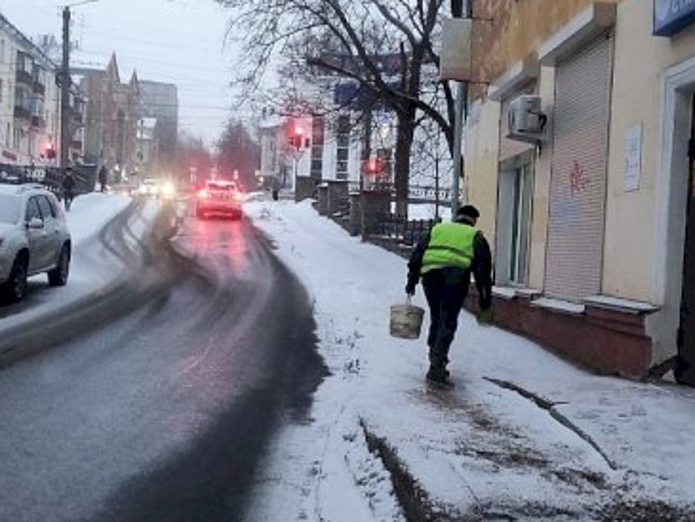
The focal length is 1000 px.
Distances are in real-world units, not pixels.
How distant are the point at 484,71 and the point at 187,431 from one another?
1040 cm

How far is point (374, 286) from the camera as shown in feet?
63.0

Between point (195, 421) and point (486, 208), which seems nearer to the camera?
point (195, 421)

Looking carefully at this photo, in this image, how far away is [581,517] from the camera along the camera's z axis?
4.58 m

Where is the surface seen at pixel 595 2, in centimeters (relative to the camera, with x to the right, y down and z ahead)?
(251, -263, 996)

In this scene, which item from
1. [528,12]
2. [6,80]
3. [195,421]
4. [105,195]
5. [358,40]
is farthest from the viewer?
[6,80]

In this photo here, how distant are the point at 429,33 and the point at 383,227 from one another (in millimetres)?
6125

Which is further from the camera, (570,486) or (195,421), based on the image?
(195,421)

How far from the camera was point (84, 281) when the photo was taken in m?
19.2

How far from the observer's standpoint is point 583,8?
1051 cm

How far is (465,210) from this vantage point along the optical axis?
9.27 metres

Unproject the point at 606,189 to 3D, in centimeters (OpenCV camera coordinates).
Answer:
(255, -71, 963)

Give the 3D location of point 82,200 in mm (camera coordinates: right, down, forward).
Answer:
(-10844, -2494, 43349)

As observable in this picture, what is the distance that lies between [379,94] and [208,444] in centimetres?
2293

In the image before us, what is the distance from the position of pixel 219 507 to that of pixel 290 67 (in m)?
25.4

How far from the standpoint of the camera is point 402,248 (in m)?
26.9

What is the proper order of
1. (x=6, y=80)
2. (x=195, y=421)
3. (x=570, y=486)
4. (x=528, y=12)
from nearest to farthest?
1. (x=570, y=486)
2. (x=195, y=421)
3. (x=528, y=12)
4. (x=6, y=80)

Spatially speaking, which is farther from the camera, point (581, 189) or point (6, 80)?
point (6, 80)

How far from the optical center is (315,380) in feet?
31.1

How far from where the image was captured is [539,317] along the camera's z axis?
11399 mm

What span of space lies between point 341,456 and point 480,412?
50.2 inches

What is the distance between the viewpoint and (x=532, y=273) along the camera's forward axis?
1237 cm

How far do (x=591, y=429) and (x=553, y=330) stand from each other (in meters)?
4.80
